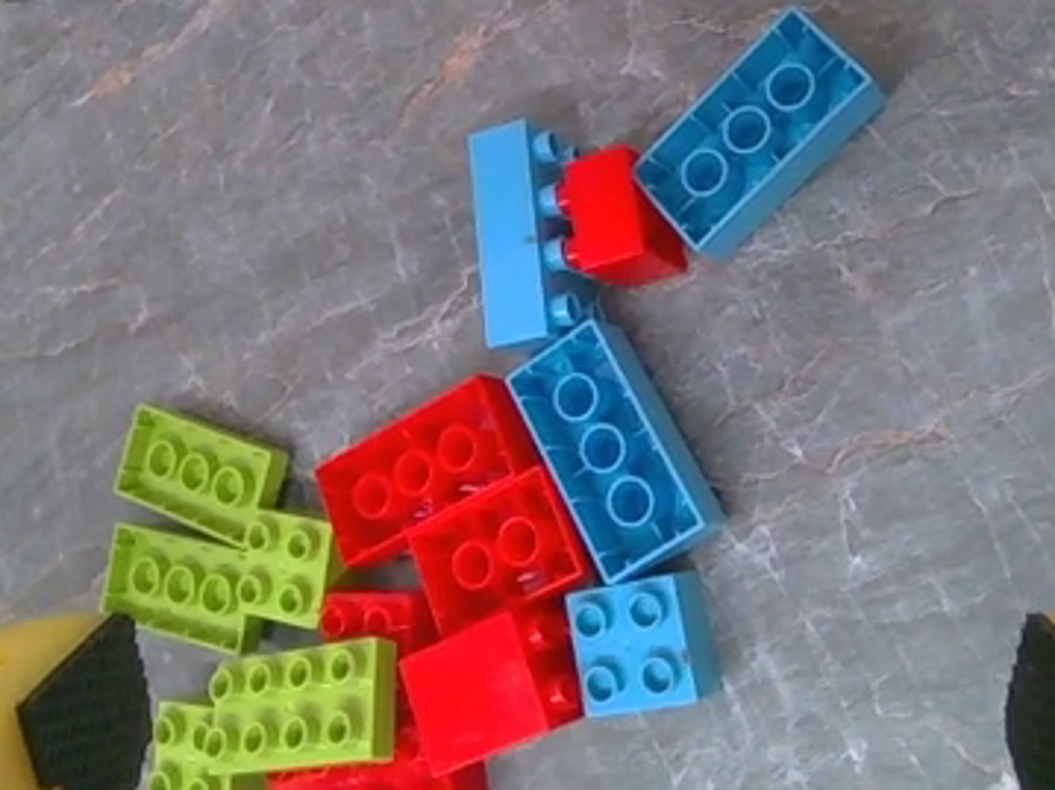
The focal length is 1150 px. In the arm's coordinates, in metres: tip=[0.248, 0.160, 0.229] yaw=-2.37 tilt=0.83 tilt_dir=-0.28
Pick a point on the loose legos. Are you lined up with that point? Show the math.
Loose legos: at (501, 538)
Where the gripper would land if lowered straight down: (998, 565)
Gap right in the picture ≈ -0.125 m
Gap up in the picture ≈ 0.006 m
Picture right, in the arm's axes = (cos(yaw), sin(yaw)) = (cos(-2.37), sin(-2.37)) = (-0.717, -0.697)
Picture up, in the arm's axes = (-sin(yaw), cos(yaw)) = (0.697, -0.717)
Move = gap right × picture right + gap up × picture up = -0.125 × (-0.717, -0.697) + 0.006 × (0.697, -0.717) = (0.094, 0.083) m
Target = tip + move = (0.248, 0.160) + (0.094, 0.083) = (0.342, 0.243) m
Length of the move = √(0.094² + 0.083²) = 0.125 m
Lined up (within 0.02 m)? 0.125 ≥ 0.02, so no
